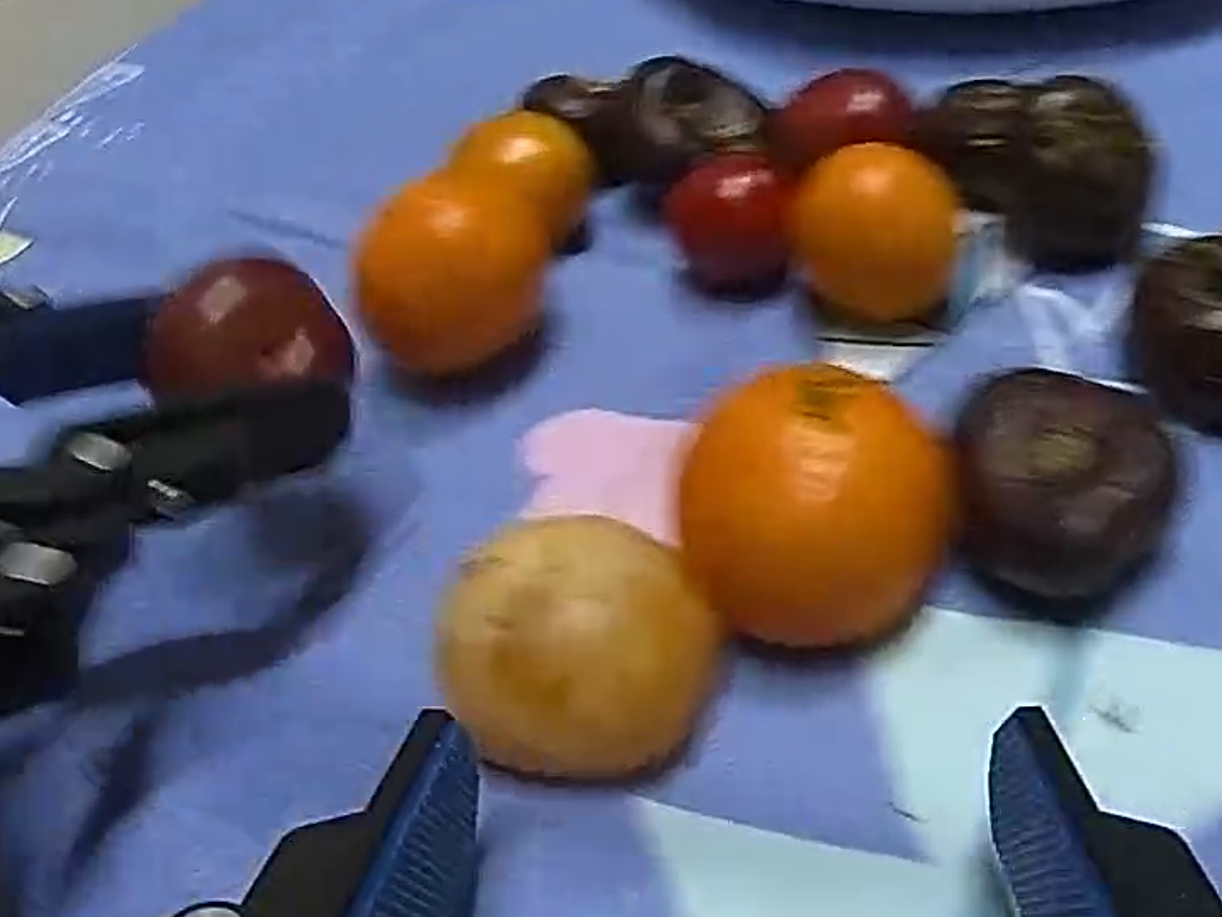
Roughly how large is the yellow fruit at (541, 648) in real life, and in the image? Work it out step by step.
True size ≈ 4.3 cm
Edges: (433, 648), (723, 648)
Size in the image = 723 - 433 = 290 px
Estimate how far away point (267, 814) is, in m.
0.15
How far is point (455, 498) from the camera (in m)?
0.21
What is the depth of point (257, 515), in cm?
21.1
